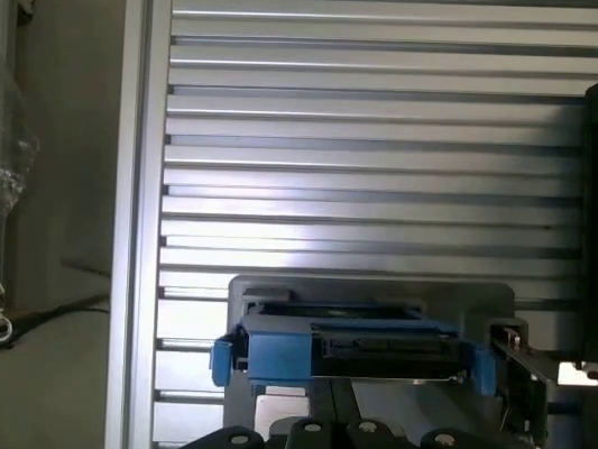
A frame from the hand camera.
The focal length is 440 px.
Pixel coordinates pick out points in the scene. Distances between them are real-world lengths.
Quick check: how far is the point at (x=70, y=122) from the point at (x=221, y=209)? 106.2cm
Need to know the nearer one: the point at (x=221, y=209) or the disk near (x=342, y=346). the disk near (x=342, y=346)
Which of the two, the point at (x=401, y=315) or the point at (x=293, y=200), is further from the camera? the point at (x=293, y=200)
